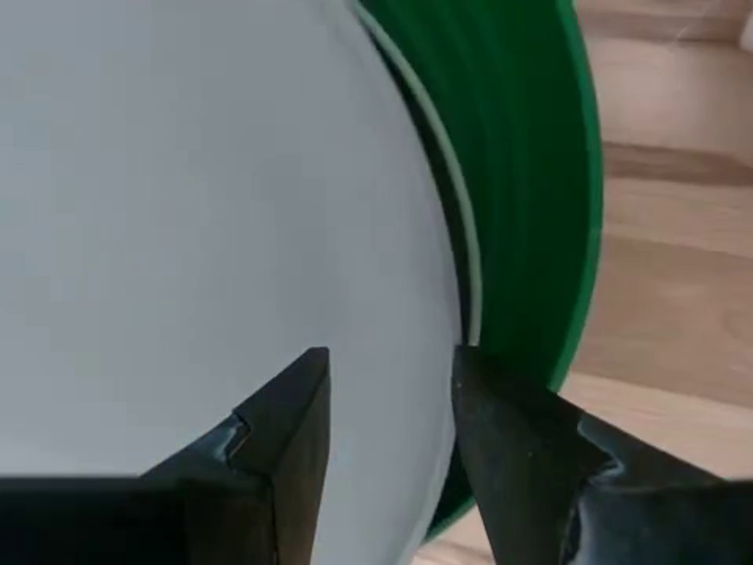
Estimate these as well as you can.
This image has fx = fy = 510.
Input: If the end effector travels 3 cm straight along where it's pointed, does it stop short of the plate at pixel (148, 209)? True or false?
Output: true
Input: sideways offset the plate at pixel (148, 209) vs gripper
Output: Just about 0.077 m left.
